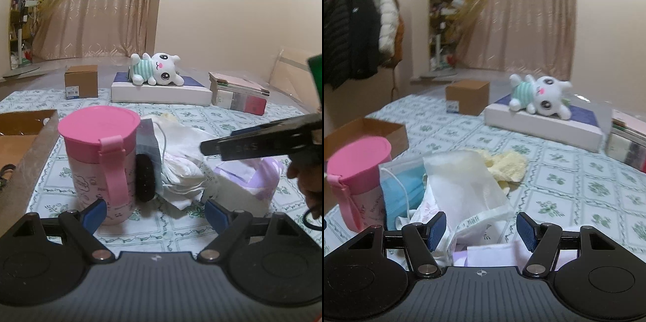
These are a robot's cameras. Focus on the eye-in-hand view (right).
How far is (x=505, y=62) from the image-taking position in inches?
76.42

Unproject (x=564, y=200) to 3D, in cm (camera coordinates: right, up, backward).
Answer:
(14.5, -7.1, -31.2)

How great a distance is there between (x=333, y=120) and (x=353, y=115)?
0.216 metres

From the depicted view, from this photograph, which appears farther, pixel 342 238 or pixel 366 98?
pixel 366 98

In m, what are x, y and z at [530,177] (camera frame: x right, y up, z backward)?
(0.091, -0.033, -0.368)

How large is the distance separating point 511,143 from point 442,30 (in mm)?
1641

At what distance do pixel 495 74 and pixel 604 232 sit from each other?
6.015 ft

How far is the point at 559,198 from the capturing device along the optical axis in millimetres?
317

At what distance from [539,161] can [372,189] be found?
348 millimetres

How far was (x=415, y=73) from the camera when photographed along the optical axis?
1.676 metres

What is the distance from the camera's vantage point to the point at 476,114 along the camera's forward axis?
0.646 metres

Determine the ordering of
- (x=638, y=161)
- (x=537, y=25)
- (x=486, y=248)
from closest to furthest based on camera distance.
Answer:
(x=486, y=248)
(x=638, y=161)
(x=537, y=25)

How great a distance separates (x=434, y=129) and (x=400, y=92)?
1.433 meters

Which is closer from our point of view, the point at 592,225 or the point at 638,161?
the point at 592,225

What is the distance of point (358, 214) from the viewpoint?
173mm

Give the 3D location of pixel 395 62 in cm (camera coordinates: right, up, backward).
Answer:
(-65.2, 73.9, -111.1)

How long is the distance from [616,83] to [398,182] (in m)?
1.440

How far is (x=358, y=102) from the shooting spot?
1.322 m

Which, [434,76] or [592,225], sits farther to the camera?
[434,76]

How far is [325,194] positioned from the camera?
0.243 metres

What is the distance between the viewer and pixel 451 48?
6.542ft

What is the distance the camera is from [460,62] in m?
2.156

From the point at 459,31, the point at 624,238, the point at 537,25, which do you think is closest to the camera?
the point at 624,238
